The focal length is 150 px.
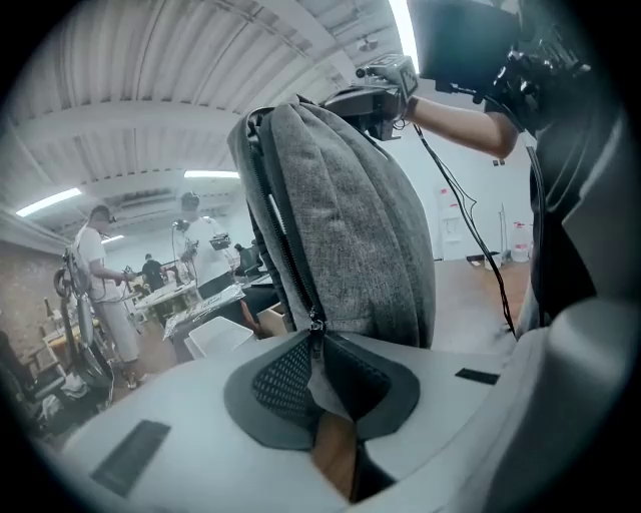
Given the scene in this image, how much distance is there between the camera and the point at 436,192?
5.476 feet

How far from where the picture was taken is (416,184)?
1836mm

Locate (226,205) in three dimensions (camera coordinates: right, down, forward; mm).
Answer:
(-2858, -1505, 4253)

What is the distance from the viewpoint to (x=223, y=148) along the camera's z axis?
88.59 inches

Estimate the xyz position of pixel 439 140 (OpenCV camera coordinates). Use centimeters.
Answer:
(178.4, -165.8, 155.4)

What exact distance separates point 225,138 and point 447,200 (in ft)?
11.63

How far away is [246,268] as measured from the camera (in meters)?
2.55

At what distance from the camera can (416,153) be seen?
5.612 feet

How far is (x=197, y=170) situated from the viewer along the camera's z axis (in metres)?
1.84

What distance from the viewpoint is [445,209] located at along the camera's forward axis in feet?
5.28

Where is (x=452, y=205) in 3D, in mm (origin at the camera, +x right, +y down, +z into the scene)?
(1721, -610, 1516)

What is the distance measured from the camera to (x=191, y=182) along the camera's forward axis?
9.088 ft

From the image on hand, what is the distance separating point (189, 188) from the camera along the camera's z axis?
9.849ft
